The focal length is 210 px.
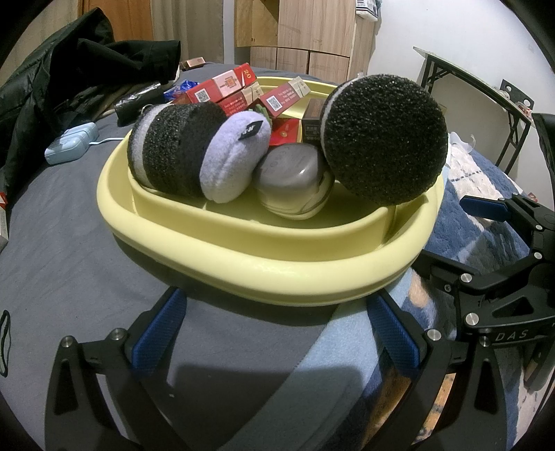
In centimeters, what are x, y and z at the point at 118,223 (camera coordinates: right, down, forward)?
(-8.4, -0.2, 9.3)

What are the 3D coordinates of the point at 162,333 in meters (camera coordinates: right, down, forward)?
(-0.050, 0.047, 0.078)

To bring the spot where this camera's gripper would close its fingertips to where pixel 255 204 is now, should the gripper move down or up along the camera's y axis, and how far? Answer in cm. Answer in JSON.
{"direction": "up", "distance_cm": 5.1}

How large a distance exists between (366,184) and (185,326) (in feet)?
0.39

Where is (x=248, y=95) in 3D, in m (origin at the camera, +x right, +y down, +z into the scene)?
(-0.025, -0.131, 0.183)

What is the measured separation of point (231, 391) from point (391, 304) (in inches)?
3.45

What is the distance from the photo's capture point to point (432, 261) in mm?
102

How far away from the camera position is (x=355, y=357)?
0.285 ft

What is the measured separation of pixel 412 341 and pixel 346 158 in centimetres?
8.7

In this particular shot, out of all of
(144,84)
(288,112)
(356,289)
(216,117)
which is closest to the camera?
(356,289)

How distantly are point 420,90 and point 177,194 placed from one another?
0.14 m

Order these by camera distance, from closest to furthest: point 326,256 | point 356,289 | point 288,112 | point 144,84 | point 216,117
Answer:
1. point 356,289
2. point 326,256
3. point 216,117
4. point 288,112
5. point 144,84

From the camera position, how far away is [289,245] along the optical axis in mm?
92

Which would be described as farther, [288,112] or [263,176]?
[288,112]

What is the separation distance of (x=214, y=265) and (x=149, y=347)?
0.04m

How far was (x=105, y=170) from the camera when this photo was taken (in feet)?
0.40

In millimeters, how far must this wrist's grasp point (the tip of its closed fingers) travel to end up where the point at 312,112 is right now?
122

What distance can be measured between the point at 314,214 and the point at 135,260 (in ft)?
0.39

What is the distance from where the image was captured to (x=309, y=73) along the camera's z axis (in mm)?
1513

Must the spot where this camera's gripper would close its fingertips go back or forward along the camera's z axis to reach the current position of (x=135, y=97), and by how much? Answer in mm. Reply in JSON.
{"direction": "forward", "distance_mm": 101}

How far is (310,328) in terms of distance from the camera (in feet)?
0.33

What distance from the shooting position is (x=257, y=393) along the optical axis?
3.02 inches

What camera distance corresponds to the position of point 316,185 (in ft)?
0.37

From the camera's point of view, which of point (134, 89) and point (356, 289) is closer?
point (356, 289)

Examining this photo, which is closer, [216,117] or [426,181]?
[426,181]

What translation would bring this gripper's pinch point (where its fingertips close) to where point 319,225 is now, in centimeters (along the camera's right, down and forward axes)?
(2.8, -3.6, 0.1)

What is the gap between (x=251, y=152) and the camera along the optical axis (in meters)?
0.11
